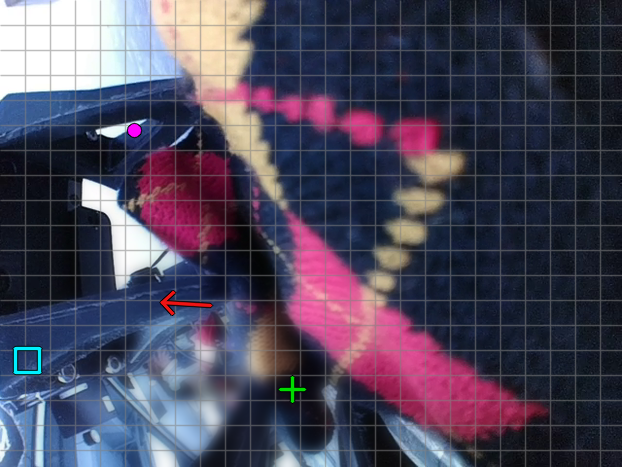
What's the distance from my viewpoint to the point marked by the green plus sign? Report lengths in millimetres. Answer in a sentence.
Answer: The point marked by the green plus sign has a depth from the camera of 75 millimeters.
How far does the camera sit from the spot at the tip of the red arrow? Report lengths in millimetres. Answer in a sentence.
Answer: By my estimate, the spot at the tip of the red arrow is 72 millimeters from the camera.
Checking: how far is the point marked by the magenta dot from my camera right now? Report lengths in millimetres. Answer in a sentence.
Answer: The point marked by the magenta dot is at a depth of 110 millimeters.
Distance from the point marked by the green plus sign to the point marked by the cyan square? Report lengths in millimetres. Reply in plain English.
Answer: Straight-line distance, the point marked by the cyan square to the point marked by the green plus sign: 72 millimeters.
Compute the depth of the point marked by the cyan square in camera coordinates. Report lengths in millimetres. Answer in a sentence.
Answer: The depth of the point marked by the cyan square is 63 millimeters.
